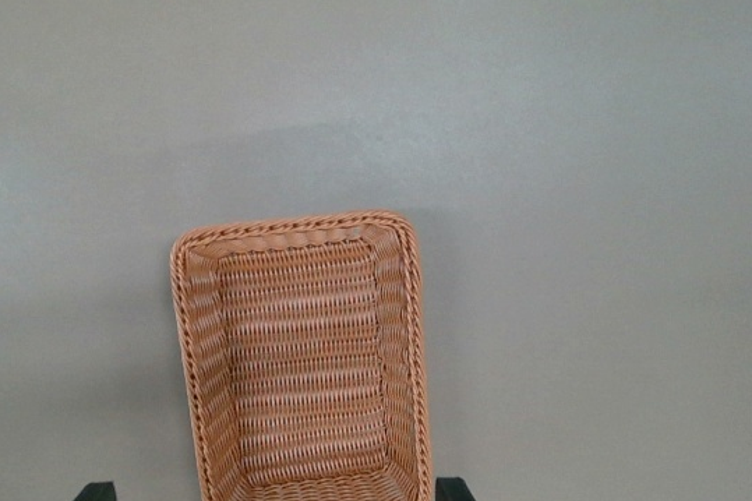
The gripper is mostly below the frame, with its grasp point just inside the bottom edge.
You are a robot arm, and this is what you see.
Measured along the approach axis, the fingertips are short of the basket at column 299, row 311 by 43.4 cm.
